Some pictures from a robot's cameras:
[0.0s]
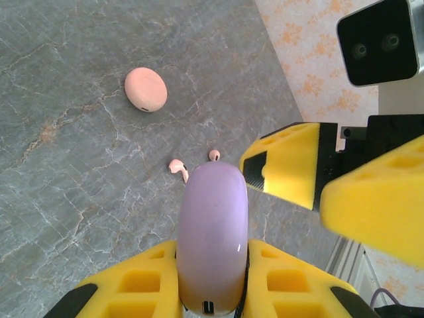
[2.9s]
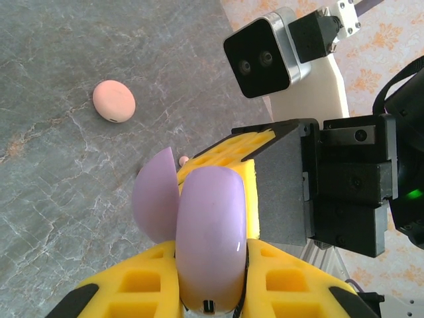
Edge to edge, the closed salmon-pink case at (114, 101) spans 49 mm.
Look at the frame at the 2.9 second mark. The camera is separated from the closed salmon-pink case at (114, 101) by 290 mm.
